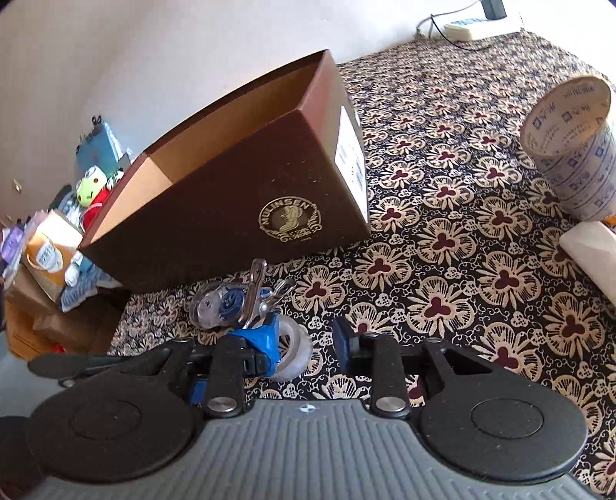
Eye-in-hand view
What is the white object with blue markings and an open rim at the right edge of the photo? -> It looks like a cup, tipped at an angle.
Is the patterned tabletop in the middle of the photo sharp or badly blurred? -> Fairly sharp
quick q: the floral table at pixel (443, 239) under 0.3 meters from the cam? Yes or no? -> Yes
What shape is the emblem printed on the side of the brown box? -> The emblem is round.
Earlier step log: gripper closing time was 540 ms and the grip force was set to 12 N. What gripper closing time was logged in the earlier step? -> The logged gripper closing time was 540 ms.
